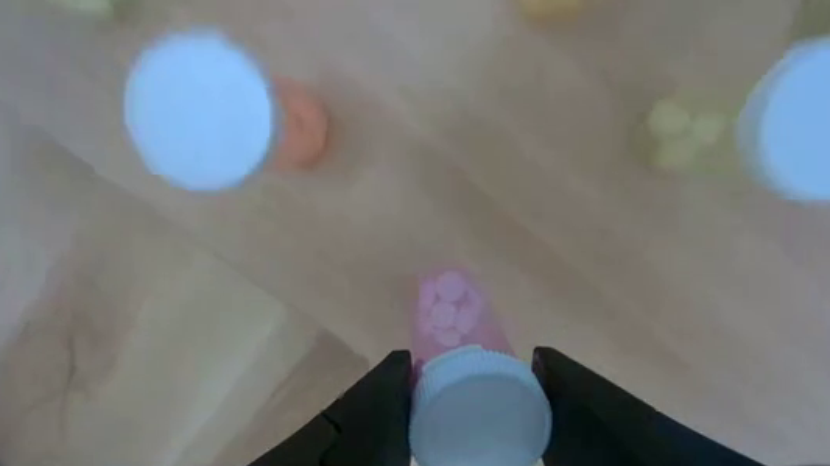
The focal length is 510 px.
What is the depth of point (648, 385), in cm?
16.6
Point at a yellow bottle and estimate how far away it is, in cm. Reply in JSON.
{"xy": [827, 119], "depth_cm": 8.6}
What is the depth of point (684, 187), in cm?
14.9
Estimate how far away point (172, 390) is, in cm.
22.0
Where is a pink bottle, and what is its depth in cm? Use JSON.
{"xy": [450, 312], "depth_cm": 12.2}
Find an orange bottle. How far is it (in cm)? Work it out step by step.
Pixel: (201, 114)
Opposite edges: (179, 186), (258, 62)
Size in pixels = sqrt((258 - 179)^2 + (186 - 62)^2) = 147 px
Physical size ≈ 2.6 cm
Depth = focal length * physical size / size in pixels = 510 * 2.6 / 147 = 9.0 cm
